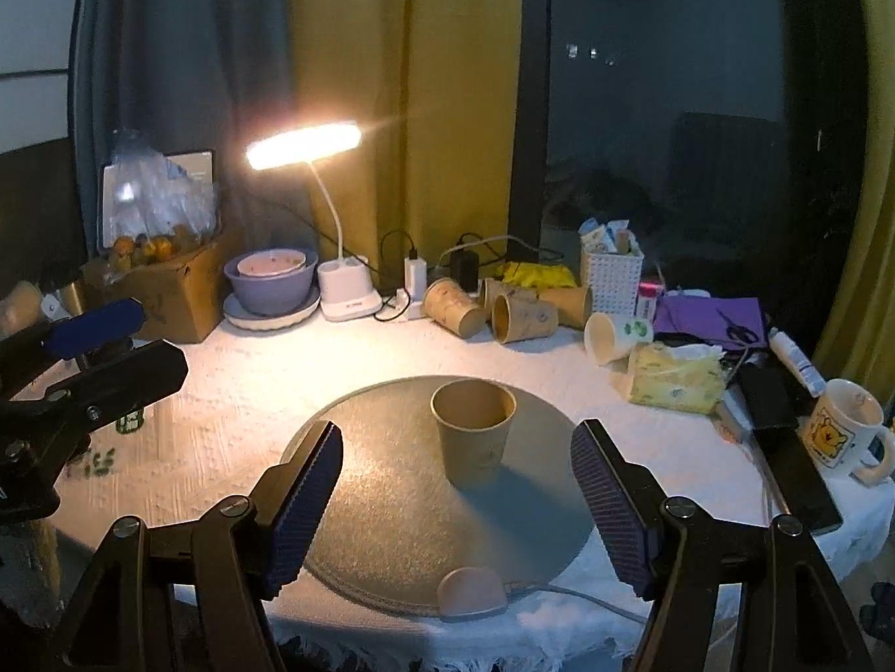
Operator: From where this photo was taken, how far away is the yellow tissue pack at (x=672, y=378) (cm)? Digits only.
Robot: 42.7
Operator: Does a 8 cm opening suffice to grasp the paper cup at (x=470, y=411) across its width? Answer yes or no.
Robot: Yes
Operator: Length of the paper cup at (x=470, y=411) (longest side) (cm)? Digits only.
Robot: 9.5
Operator: Who's farther from the camera here, the paper cup at (x=470, y=411) or the desk lamp?
Robot: desk lamp
Operator: What distance separates the yellow tissue pack at (x=672, y=378) from the purple bowl at (x=262, y=295) (cm)? Digits only.
Robot: 59.0
